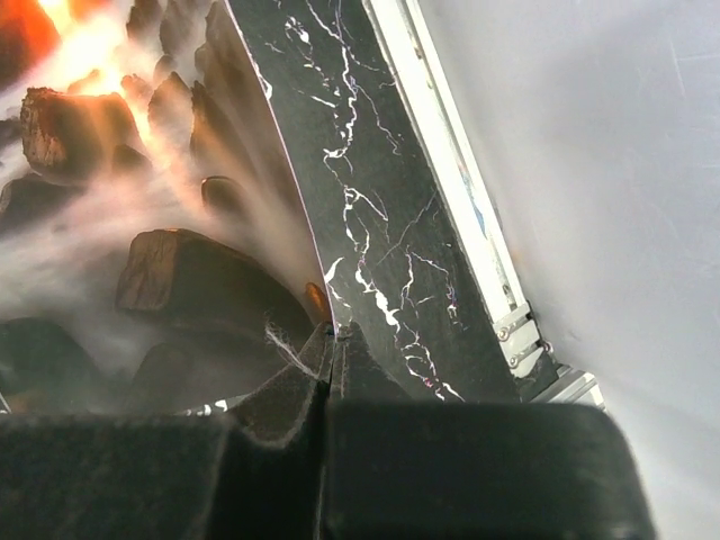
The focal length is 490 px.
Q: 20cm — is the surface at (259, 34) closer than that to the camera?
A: No
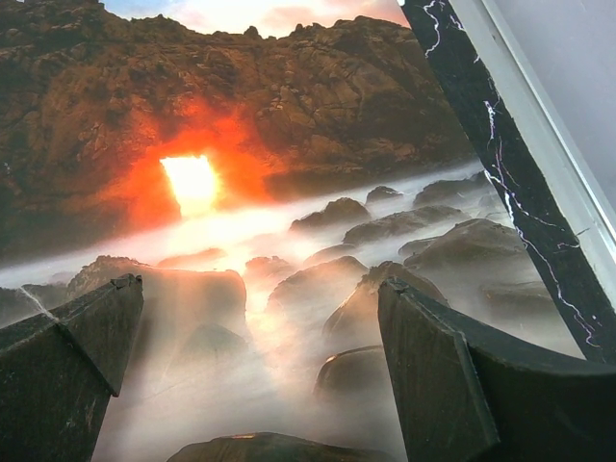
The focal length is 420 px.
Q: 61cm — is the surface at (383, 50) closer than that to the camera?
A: Yes
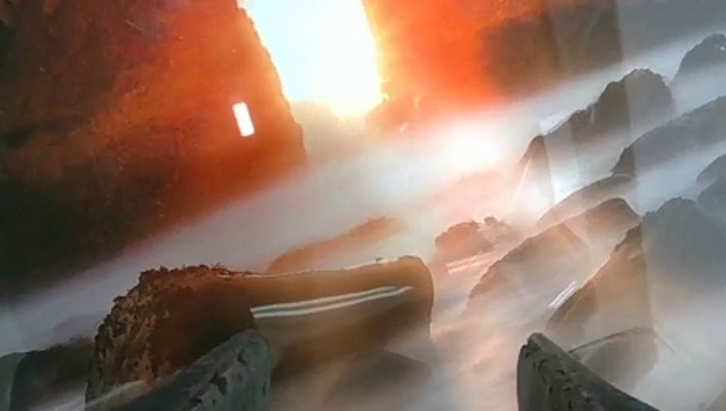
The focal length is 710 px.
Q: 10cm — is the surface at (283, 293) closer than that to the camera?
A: No
